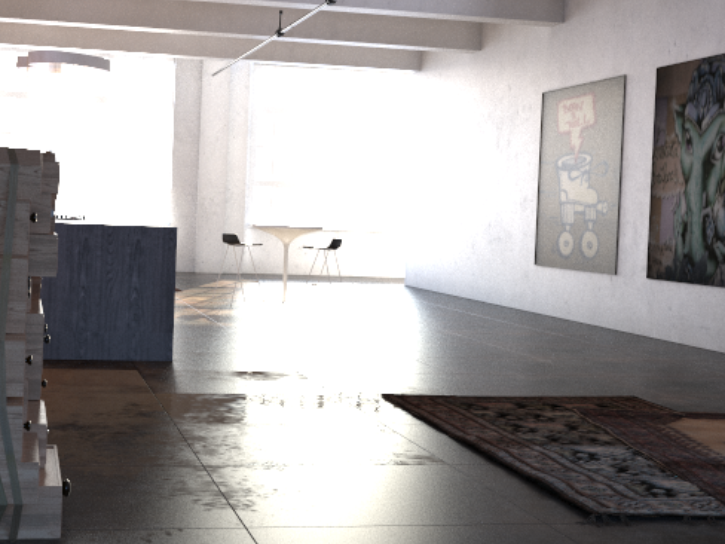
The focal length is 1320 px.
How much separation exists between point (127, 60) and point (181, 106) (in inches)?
48.5

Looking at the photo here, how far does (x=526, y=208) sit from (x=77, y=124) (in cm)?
932

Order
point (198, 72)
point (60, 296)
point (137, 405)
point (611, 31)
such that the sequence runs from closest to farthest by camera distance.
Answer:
point (137, 405) → point (60, 296) → point (611, 31) → point (198, 72)

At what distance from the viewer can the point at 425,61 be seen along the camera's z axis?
823 inches

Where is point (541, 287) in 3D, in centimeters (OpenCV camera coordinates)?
(217, 19, 1604)

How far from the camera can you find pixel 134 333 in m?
9.33

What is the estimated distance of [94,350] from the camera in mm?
9260

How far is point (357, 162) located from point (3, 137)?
6310 mm

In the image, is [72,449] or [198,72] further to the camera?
[198,72]

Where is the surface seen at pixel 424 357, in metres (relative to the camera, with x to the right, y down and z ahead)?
(0.48, 0.67, 10.40)

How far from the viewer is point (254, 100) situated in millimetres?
23548

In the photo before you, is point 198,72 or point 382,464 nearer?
point 382,464

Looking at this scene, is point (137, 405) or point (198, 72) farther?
point (198, 72)

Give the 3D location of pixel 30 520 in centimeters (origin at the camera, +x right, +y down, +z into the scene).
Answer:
(-108, 81, 424)

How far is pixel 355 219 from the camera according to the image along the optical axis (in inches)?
950

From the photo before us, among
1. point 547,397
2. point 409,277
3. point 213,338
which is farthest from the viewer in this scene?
point 409,277

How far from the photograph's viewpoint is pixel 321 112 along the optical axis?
2387cm

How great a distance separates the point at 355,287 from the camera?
20.2m

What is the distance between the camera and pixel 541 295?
632 inches

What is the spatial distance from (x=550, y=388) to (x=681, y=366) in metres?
2.21

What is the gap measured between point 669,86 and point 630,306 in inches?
90.5

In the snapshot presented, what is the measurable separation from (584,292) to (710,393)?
596 cm

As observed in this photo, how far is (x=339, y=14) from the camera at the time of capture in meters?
17.9
